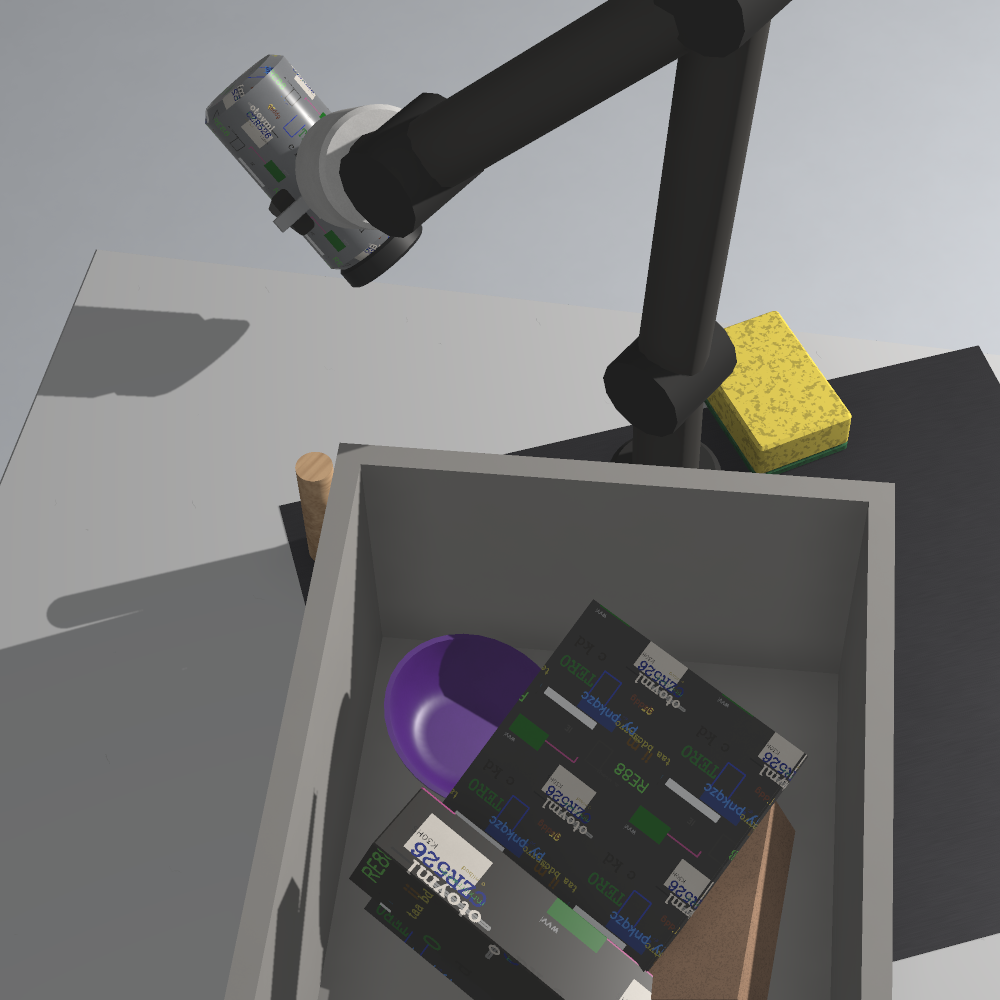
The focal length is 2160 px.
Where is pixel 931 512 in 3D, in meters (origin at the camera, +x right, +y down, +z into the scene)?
(0.270, 0.008, 1.347)

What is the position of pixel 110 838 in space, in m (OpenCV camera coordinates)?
(-0.221, 0.192, 1.223)

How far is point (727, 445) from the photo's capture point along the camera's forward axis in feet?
4.543

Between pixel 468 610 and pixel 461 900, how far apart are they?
28.2 centimetres

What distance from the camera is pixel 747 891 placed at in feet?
3.388

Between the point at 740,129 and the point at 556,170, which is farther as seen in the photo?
the point at 556,170

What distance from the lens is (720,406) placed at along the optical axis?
1.380 m

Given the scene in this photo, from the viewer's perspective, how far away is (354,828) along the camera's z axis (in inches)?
48.00

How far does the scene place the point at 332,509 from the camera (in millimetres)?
1148

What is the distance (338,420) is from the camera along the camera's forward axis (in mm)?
1407

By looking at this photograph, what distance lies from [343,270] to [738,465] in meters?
0.283

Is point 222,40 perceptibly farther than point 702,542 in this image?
Yes

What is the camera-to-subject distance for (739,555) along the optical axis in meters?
1.192

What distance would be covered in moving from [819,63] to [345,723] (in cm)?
163.2

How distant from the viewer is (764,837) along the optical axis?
3.441 ft

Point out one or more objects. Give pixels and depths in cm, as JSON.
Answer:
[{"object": "sponge", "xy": [777, 400], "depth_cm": 136.3}]

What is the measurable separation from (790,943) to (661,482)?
0.854 ft

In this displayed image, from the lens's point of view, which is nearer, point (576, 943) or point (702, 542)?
point (576, 943)
